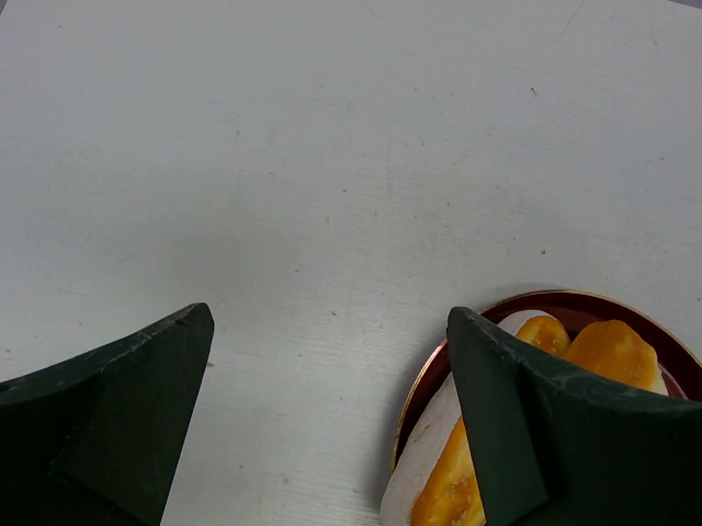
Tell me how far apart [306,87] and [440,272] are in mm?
213

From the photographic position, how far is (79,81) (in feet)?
1.237

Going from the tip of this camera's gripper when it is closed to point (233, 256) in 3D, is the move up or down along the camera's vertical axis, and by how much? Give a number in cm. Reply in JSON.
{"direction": "up", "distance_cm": 2.5}

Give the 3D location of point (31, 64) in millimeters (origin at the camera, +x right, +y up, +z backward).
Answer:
(-275, 179, -376)

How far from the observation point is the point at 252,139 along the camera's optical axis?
384 millimetres

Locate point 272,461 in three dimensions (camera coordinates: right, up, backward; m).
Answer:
(-0.053, -0.147, -0.323)

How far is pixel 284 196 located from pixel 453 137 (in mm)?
173

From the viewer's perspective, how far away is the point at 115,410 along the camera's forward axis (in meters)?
0.086

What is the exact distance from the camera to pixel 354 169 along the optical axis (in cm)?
39.0

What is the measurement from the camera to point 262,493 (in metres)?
0.317

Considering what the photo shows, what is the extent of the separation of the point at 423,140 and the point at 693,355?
0.297 metres

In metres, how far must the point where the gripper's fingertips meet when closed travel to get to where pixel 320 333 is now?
0.205

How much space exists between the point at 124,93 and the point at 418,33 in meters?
0.291

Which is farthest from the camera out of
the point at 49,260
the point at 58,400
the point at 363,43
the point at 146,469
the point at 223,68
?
the point at 363,43

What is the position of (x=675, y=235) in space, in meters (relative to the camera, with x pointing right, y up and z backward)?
(0.328, 0.032, -0.420)

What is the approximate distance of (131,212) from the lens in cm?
35.4

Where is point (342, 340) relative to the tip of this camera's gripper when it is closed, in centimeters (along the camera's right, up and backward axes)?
(0.5, -4.3, -20.2)

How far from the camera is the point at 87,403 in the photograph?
7.6cm

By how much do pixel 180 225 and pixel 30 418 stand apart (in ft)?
1.027

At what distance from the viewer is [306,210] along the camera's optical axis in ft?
1.229

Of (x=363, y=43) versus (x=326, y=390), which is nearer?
(x=326, y=390)

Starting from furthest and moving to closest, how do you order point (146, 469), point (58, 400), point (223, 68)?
point (223, 68), point (146, 469), point (58, 400)

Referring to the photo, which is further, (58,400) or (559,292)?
(559,292)

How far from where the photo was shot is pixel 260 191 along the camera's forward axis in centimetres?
37.3

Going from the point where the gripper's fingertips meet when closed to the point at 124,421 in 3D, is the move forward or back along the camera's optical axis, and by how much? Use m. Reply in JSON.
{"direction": "back", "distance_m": 0.059}

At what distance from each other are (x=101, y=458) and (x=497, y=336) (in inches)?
3.66

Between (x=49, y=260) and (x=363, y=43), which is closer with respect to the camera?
(x=49, y=260)
